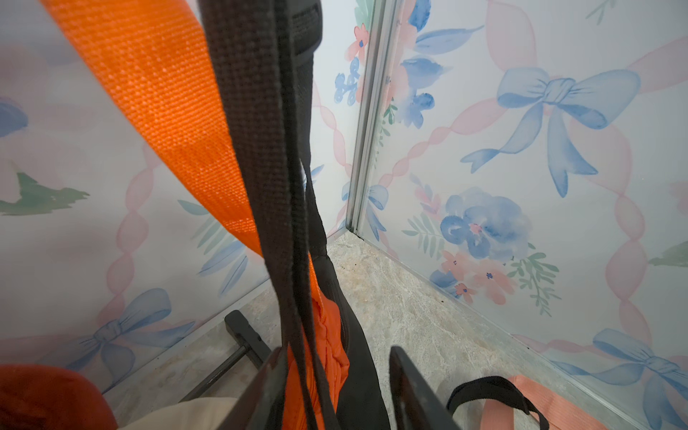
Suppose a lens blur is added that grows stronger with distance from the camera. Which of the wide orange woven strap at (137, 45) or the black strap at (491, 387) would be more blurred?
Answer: The black strap.
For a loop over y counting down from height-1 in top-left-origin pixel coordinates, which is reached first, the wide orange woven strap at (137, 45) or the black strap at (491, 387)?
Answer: The black strap.
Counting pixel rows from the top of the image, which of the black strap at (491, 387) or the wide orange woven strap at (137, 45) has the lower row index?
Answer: The wide orange woven strap.
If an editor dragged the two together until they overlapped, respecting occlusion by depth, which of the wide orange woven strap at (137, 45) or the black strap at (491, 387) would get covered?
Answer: The black strap.
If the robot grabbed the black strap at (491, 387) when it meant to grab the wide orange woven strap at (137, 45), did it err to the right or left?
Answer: Right.
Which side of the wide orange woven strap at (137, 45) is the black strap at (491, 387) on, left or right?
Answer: Right.
